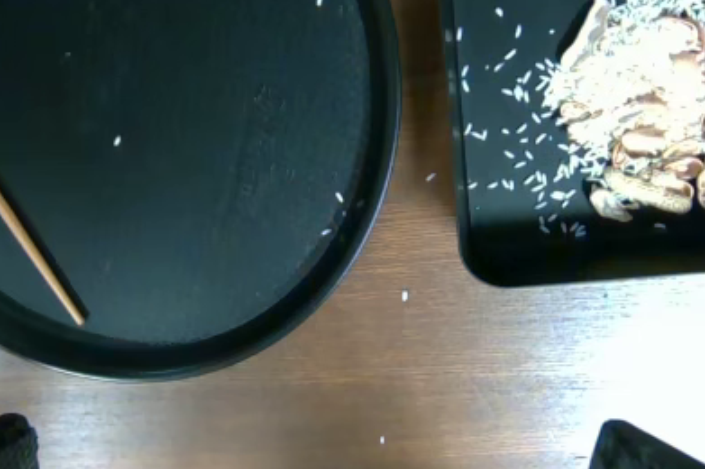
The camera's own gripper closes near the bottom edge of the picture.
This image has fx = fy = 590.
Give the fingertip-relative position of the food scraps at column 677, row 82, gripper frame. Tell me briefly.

Estimate: 18.4 cm right, 1.9 cm up and 22.9 cm forward.

